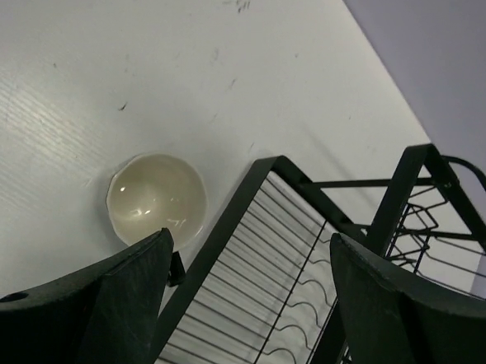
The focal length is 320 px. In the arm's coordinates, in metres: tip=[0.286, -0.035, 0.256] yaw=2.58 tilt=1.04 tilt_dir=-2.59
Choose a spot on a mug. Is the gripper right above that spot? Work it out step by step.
Mug: pixel (157, 200)
Where the gripper would land: (147, 220)
Error right in the picture ~ 0.005 m
Error up in the picture ~ 0.018 m
Picture right, in the arm's axes = (cos(yaw), sin(yaw)) = (cos(2.58), sin(2.58)) = (-0.846, 0.533)
Picture up, in the arm's axes = (-sin(yaw), cos(yaw)) = (-0.533, -0.846)
Move = error right * picture right + error up * picture up = 0.005 * (-0.846, 0.533) + 0.018 * (-0.533, -0.846) = (-0.014, -0.013) m
New position = tip + move = (0.286, -0.035) + (-0.014, -0.013) = (0.272, -0.048) m
Length of the move = sqrt((-0.014)**2 + (-0.013)**2) = 0.019 m
Lined up (within 0.02 m)? 0.019 < 0.02, so yes
